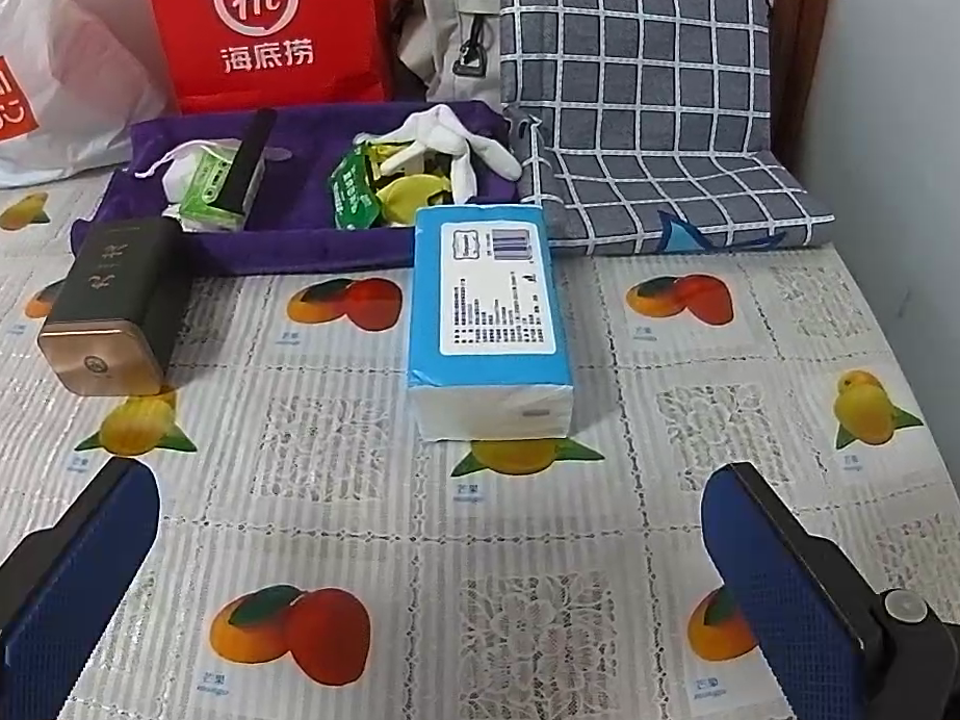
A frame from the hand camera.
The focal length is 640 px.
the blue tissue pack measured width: 88 mm
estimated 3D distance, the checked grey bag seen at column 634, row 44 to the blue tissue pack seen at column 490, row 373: 362 mm
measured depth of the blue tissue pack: 335 mm
